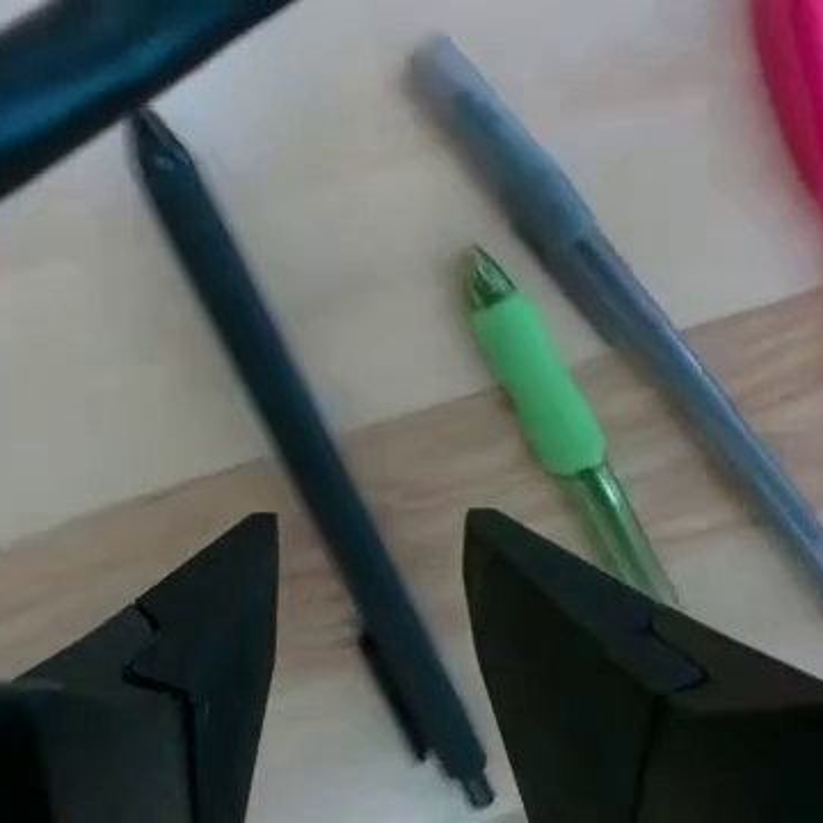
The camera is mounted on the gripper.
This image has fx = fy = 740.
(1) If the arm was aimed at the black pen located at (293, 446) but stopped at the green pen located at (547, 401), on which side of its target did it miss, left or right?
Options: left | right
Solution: right
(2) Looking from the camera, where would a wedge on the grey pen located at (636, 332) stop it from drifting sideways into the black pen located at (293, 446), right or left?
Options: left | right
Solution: left
